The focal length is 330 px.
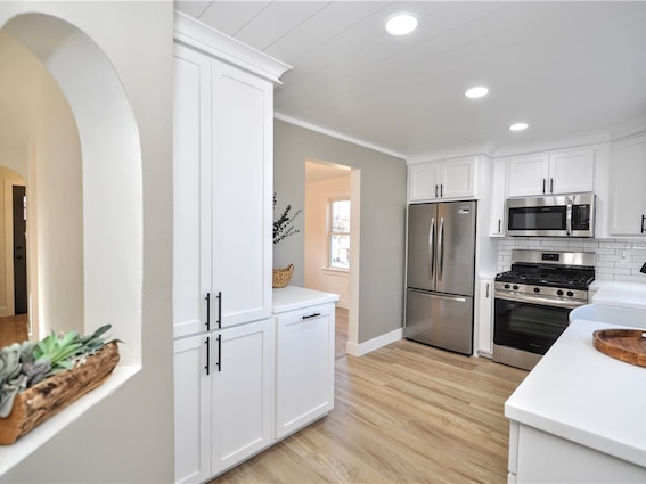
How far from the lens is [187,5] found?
1.46 m

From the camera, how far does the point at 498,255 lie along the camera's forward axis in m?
4.09

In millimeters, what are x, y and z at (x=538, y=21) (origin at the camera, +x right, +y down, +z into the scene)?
(1012, -1038, 1528)

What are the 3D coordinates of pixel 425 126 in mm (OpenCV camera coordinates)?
(968, -1085, 3070)

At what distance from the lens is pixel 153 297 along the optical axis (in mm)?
1193

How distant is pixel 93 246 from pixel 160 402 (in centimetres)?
65

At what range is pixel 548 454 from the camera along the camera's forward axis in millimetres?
897

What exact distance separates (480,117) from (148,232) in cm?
278

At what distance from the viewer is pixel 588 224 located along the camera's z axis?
10.5ft

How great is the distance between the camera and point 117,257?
3.96 ft

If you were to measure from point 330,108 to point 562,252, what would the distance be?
3.01 meters

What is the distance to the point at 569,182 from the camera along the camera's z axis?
3.37 metres

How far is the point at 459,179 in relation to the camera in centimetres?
380

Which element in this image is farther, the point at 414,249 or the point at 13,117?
the point at 414,249

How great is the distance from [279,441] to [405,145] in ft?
10.2

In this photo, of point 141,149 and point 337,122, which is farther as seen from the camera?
point 337,122

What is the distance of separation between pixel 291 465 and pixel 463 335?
2552 mm

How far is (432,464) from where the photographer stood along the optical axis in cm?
201

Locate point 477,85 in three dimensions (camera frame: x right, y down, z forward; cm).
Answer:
(105, -106, 220)

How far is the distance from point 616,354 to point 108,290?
6.53 feet

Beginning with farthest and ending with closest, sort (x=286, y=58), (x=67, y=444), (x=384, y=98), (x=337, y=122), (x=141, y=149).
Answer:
(x=337, y=122), (x=384, y=98), (x=286, y=58), (x=141, y=149), (x=67, y=444)

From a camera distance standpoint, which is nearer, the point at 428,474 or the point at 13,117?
the point at 428,474

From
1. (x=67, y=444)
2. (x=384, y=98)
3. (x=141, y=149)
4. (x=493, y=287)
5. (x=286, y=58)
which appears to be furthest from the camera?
(x=493, y=287)
